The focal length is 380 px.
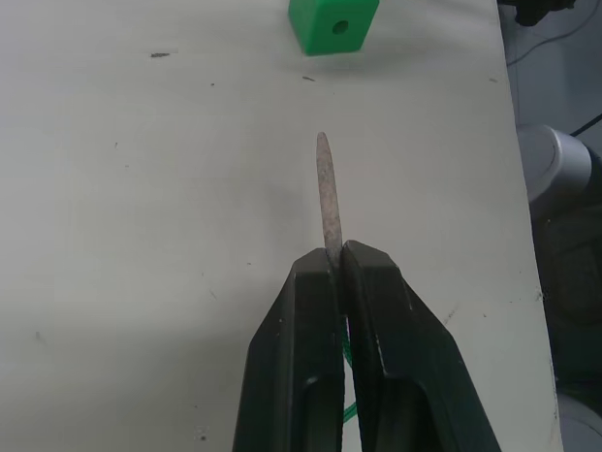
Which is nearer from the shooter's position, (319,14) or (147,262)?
(147,262)

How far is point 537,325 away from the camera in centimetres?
13.6

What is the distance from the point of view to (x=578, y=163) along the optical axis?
1.025ft

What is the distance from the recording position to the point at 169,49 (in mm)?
155

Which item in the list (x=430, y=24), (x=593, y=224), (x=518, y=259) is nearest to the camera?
(x=518, y=259)

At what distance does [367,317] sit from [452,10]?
202mm

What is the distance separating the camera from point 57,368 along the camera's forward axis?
0.102 m

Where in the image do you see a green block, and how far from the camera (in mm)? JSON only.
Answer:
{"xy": [333, 19], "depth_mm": 154}

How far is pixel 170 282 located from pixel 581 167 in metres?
0.342

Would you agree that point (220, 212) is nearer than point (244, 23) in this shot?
Yes

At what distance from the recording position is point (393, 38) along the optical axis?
7.26 inches

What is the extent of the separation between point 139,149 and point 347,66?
0.319 ft

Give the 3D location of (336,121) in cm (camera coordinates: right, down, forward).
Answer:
(1.4, -4.2, 15.6)

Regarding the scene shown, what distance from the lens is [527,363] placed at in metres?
0.129

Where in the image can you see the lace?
(330,199)

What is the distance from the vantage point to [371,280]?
74 mm

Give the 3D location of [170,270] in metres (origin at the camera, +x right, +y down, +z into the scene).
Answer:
(-0.040, 0.014, 0.118)

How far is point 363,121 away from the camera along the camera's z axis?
0.520 feet

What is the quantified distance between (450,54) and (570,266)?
0.610ft
